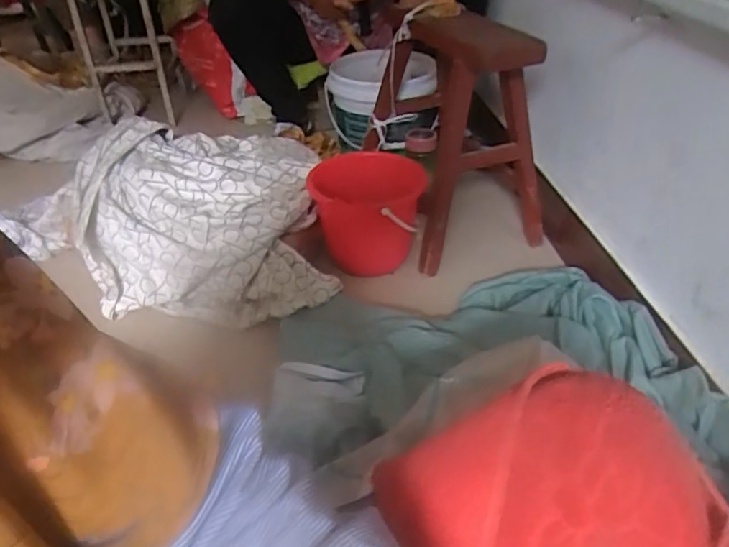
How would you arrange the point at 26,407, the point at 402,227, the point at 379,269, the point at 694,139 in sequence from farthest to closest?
the point at 379,269, the point at 402,227, the point at 694,139, the point at 26,407

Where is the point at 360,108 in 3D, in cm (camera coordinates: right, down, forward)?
(-1.0, -38.4, 134.0)

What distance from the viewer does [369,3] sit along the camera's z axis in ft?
4.30

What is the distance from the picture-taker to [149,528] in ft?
0.81

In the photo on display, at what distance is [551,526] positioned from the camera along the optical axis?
0.30 m

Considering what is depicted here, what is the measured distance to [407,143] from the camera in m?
1.29

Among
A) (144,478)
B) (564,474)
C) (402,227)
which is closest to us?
(144,478)

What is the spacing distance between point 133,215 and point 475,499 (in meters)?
0.95

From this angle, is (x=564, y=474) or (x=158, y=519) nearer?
(x=158, y=519)

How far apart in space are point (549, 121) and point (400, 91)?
34.5 centimetres

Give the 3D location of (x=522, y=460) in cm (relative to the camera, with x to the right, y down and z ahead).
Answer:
(8.7, 10.3, 31.5)

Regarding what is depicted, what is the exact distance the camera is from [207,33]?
5.165 feet

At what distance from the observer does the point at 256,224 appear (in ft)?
3.34

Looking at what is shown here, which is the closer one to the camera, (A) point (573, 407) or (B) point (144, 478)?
(B) point (144, 478)

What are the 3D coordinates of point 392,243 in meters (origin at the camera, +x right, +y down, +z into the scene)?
(0.051, -0.056, 1.067)

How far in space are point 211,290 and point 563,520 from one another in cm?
90.0

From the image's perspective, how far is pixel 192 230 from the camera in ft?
3.45

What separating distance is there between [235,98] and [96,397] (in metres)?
1.62

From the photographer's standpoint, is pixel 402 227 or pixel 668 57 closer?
pixel 668 57

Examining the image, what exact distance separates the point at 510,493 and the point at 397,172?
833mm

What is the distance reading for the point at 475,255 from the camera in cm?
129.6

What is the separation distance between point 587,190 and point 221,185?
680 mm

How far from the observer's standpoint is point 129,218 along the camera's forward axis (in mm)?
1052
